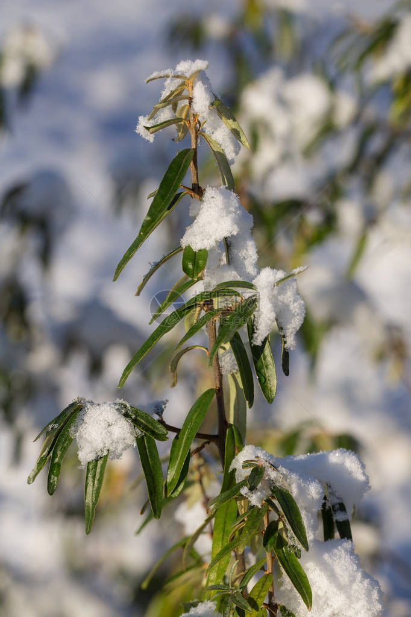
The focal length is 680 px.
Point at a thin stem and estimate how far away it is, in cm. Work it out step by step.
Pixel: (212, 322)
Opposite edges: (190, 85), (221, 464)
Size in pixels = √((221 − 190)² + (464 − 85)²) = 380 px
Physical size ≈ 19.5 cm
Depth = focal length × physical size ÷ size in pixels = 680 × 19.5 ÷ 380 = 34.9 cm
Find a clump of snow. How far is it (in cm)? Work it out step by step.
Pixel: (307, 480)
Opposite edges: (230, 467), (368, 487)
Size in pixels = √((368 − 230)² + (487 − 467)²) = 139 px
Physical size ≈ 7.2 cm
Depth = focal length × physical size ÷ size in pixels = 680 × 7.2 ÷ 139 = 35.2 cm
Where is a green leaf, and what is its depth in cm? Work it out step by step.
Pixel: (160, 202)
Opposite edges: (114, 280), (191, 149)
Size in pixels = √((191 − 114)² + (280 − 149)²) = 152 px
Physical size ≈ 7.1 cm
Depth = focal length × physical size ÷ size in pixels = 680 × 7.1 ÷ 152 = 31.8 cm
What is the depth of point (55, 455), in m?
0.311
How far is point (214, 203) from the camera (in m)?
0.334
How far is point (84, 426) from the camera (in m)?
0.322
